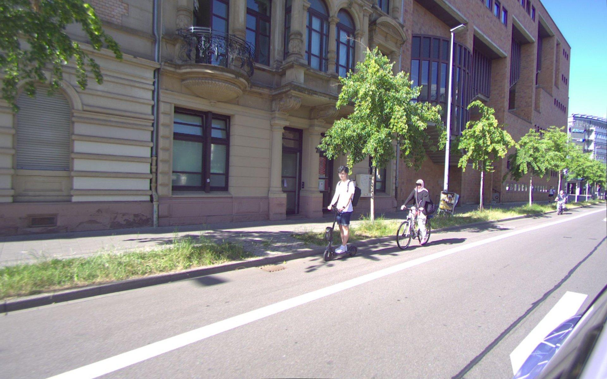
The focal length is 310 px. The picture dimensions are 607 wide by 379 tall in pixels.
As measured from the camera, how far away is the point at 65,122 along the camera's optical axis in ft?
26.2

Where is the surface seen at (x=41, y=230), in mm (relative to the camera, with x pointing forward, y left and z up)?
(7361, 6041, -1012)

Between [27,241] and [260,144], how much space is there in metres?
6.75

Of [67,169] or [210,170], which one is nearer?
[67,169]

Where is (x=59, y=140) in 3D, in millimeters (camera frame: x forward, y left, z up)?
(7925, 6066, 1097)

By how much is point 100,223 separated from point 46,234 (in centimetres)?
112

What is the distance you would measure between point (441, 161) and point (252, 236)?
17491 millimetres

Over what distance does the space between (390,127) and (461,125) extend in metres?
11.9

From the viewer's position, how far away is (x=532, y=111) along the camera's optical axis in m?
33.4

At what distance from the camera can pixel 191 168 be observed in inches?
394

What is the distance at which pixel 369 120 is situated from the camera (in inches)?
375

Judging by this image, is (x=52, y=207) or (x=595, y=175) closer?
(x=52, y=207)

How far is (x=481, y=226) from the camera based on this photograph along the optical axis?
12.8 meters

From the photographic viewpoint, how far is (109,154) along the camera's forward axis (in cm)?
827

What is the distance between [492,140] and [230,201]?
558 inches

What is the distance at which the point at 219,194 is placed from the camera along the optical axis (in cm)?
1026

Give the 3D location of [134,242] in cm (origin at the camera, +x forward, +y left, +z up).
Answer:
(700, 369, -122)

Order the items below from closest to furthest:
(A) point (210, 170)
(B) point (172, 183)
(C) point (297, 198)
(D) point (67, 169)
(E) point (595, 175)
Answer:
(D) point (67, 169) → (B) point (172, 183) → (A) point (210, 170) → (C) point (297, 198) → (E) point (595, 175)

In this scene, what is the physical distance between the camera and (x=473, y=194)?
26.0 m

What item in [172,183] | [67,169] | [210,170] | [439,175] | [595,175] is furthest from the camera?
[595,175]

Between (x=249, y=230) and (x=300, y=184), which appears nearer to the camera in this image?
(x=249, y=230)

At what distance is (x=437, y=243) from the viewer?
9.02m

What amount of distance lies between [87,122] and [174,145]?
240 cm
